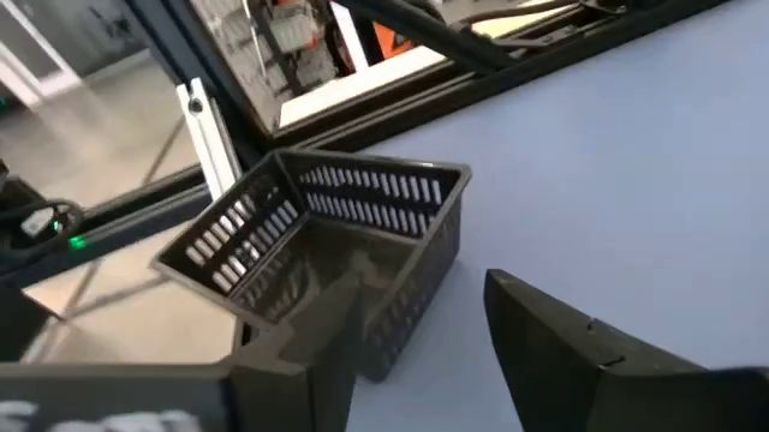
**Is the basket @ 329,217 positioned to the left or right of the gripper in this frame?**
left

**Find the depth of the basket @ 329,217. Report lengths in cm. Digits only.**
28.2

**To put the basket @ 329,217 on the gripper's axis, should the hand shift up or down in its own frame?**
down

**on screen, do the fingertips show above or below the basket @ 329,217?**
below

